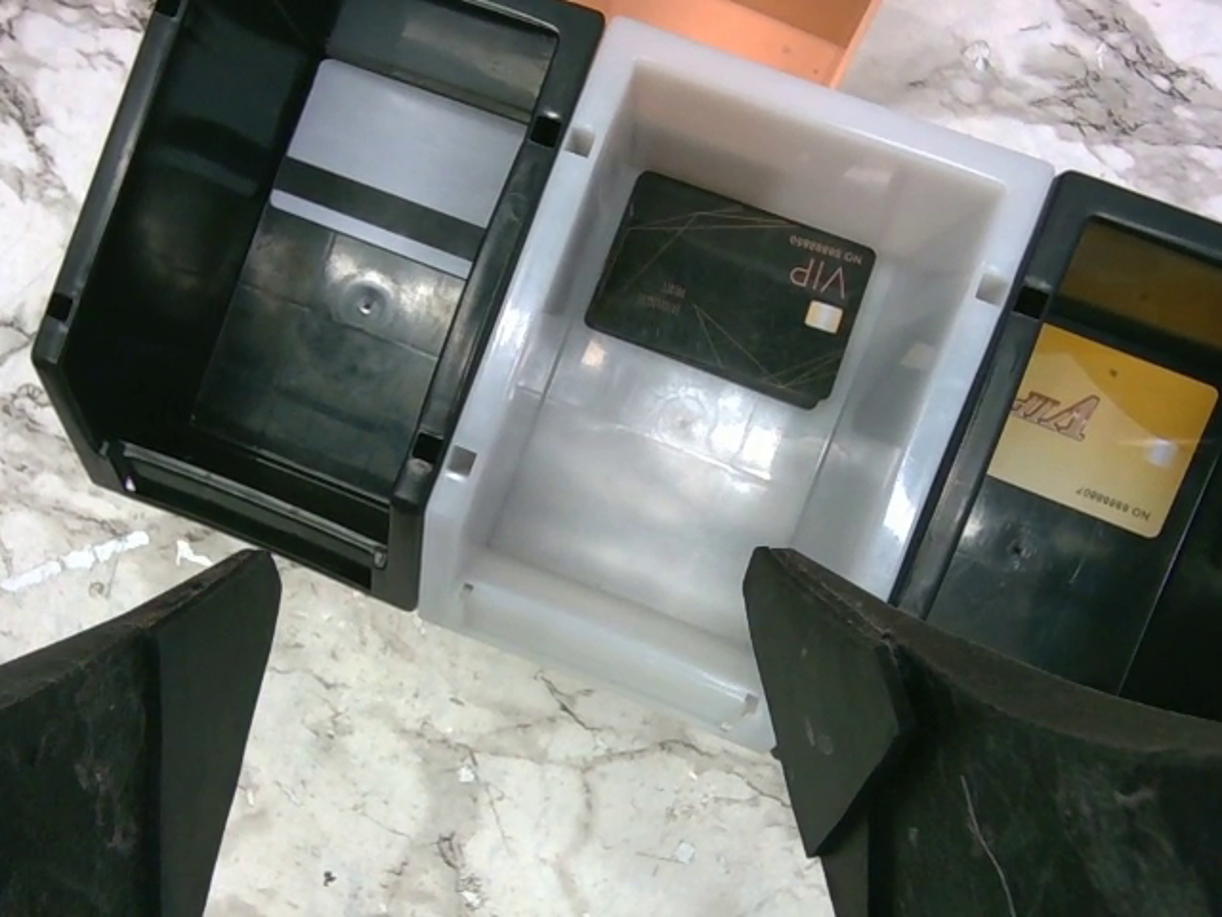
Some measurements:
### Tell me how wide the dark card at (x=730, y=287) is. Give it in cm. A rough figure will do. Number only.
6

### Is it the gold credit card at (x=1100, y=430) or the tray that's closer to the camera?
tray

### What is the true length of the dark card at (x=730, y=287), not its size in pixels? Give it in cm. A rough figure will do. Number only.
9

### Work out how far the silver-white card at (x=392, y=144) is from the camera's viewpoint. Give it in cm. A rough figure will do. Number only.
29

